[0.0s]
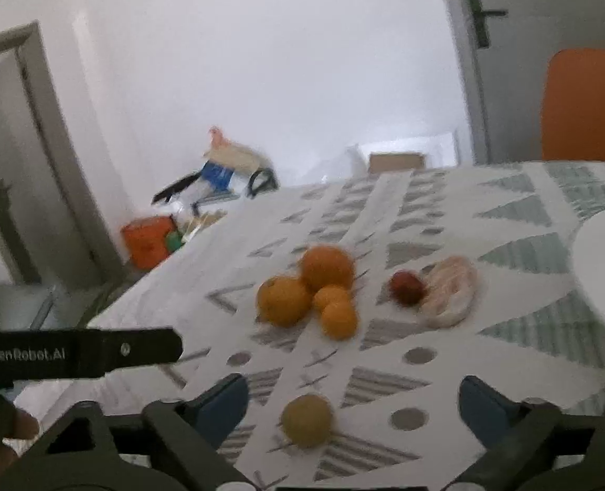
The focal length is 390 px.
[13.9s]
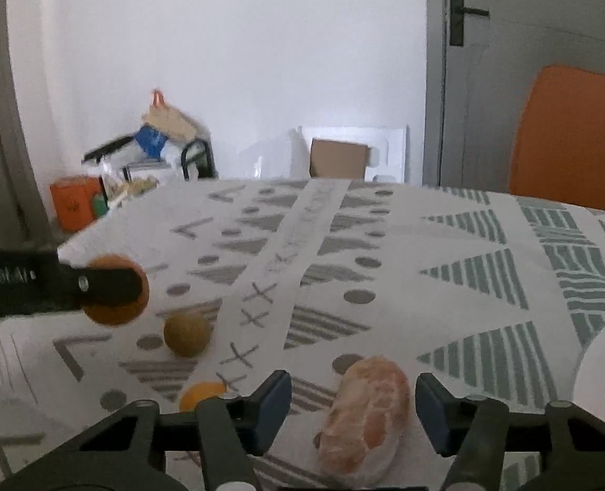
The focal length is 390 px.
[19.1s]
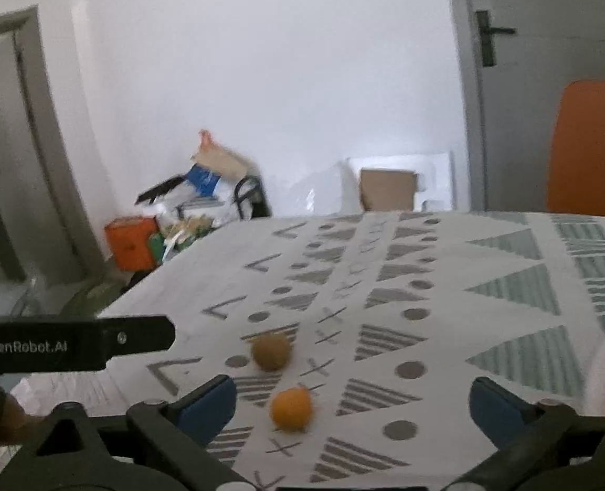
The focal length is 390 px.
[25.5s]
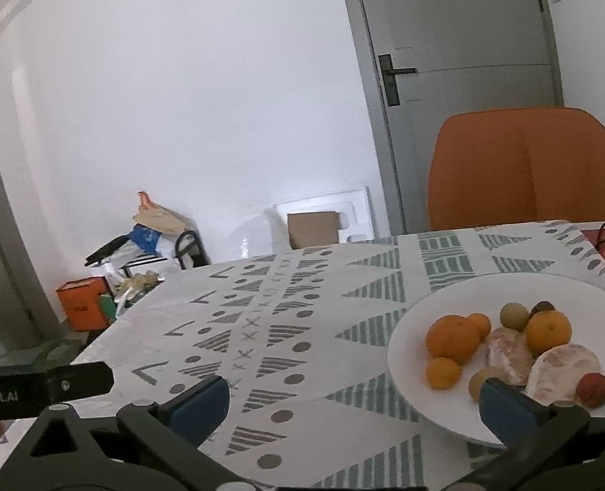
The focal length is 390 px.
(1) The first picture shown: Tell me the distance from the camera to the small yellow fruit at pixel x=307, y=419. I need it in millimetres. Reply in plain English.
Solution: The small yellow fruit at pixel x=307, y=419 has a depth from the camera of 176mm.
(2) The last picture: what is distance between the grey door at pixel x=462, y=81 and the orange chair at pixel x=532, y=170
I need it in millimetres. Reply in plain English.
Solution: The grey door at pixel x=462, y=81 and the orange chair at pixel x=532, y=170 sit about 961mm from each other.
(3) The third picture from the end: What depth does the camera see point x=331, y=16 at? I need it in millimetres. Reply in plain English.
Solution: Along the camera's viewing axis, point x=331, y=16 is 1388mm out.
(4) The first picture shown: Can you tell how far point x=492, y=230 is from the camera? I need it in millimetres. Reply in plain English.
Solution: The distance from the camera to point x=492, y=230 comes out to 310mm.
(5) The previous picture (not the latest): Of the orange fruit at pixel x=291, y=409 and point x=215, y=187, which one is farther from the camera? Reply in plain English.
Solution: Between the orange fruit at pixel x=291, y=409 and point x=215, y=187, the one that lies farther from the camera is point x=215, y=187.
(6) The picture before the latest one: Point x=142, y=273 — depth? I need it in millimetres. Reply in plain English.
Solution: Point x=142, y=273 lies at roughly 2351mm from the camera.
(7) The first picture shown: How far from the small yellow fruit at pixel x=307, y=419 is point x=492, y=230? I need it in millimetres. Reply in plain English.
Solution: Straight-line distance, point x=492, y=230 to the small yellow fruit at pixel x=307, y=419: 232mm.
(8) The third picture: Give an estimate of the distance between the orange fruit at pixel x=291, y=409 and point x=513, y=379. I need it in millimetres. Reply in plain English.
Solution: Straight-line distance, the orange fruit at pixel x=291, y=409 to point x=513, y=379: 132mm.
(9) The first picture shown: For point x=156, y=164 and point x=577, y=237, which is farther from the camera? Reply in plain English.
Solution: Comparing how far point x=156, y=164 and point x=577, y=237 are from the camera, the farther is point x=156, y=164.
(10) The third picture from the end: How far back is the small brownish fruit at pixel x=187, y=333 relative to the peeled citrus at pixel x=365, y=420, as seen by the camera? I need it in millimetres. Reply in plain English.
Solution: Measured from the camera, the small brownish fruit at pixel x=187, y=333 sits behind the peeled citrus at pixel x=365, y=420 by 63mm.
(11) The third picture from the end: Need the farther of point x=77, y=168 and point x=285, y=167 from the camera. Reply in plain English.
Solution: Comparing how far point x=77, y=168 and point x=285, y=167 are from the camera, the farther is point x=77, y=168.
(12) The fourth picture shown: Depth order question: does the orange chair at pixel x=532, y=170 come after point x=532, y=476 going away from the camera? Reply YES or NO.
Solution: YES.
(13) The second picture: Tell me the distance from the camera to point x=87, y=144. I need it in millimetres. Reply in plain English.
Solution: Point x=87, y=144 lies at roughly 2084mm from the camera.
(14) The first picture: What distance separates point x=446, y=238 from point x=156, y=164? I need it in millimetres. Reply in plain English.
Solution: As the crow flies, point x=446, y=238 to point x=156, y=164 is 2321mm.
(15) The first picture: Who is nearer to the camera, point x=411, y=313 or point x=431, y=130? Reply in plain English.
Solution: Out of point x=411, y=313 and point x=431, y=130, closest to the camera is point x=411, y=313.
